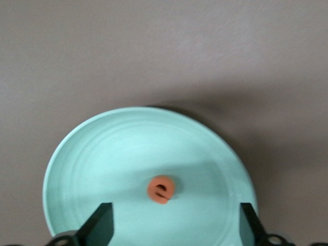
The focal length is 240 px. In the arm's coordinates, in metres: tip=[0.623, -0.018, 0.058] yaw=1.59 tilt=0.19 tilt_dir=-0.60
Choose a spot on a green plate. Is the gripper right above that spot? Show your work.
Green plate: at (60, 161)
Where the gripper would land: (187, 171)
Gap right in the picture ≈ -0.116 m
Gap up in the picture ≈ 0.013 m
Picture right, in the arm's axes = (cos(yaw), sin(yaw)) = (cos(1.59), sin(1.59)) = (-0.019, 1.000)
Picture up, in the arm's axes = (-sin(yaw), cos(yaw)) = (-1.000, -0.019)
Move = gap right * picture right + gap up * picture up = -0.116 * (-0.019, 1.000) + 0.013 * (-1.000, -0.019) = (-0.011, -0.116) m
Target = tip + move = (0.623, -0.018) + (-0.011, -0.116) = (0.612, -0.134) m
Distance to move = sqrt((-0.011)^2 + (-0.116)^2) = 0.117 m
Lined up (within 0.02 m)? 0.117 >= 0.02, so no
